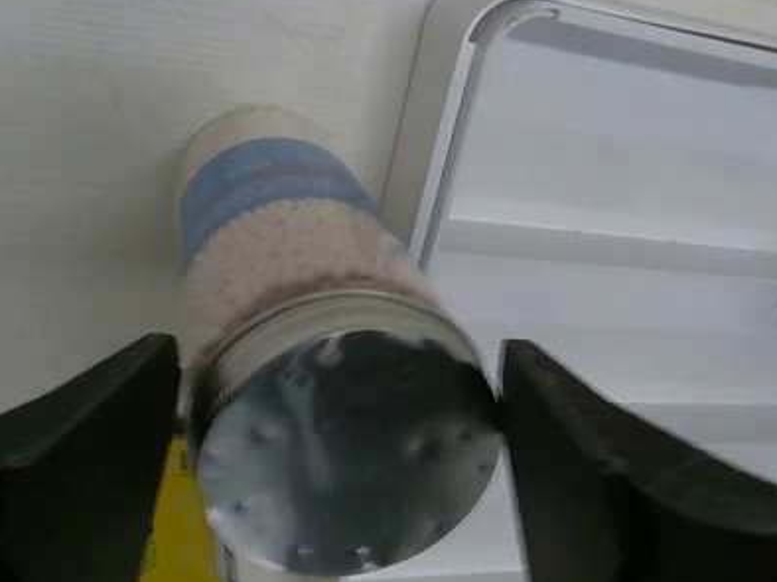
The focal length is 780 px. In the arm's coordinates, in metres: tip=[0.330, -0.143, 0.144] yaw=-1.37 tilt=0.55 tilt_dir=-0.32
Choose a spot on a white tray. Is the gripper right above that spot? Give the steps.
White tray: pixel (610, 170)
Where the gripper would land: (334, 354)
Offset right in the picture ≈ 0.141 m
Offset up in the picture ≈ -0.009 m (measured in the arm's xy plane; from this camera angle, the point appears above the landing spot)
Picture right, in the arm's axes = (cos(yaw), sin(yaw)) = (cos(-1.37), sin(-1.37)) = (0.199, -0.980)
Picture up, in the arm's axes = (-sin(yaw), cos(yaw)) = (0.980, 0.199)
Move = offset right · picture right + offset up · picture up = 0.141 · (0.199, -0.980) + (-0.009) · (0.980, 0.199) = (0.019, -0.140) m
Goal = tip + move = (0.330, -0.143) + (0.019, -0.140) = (0.349, -0.283) m
Distance to move = √(0.019² + (-0.140)²) = 0.141 m
Lined up (within 0.02 m)? 0.141 ≥ 0.02, so no
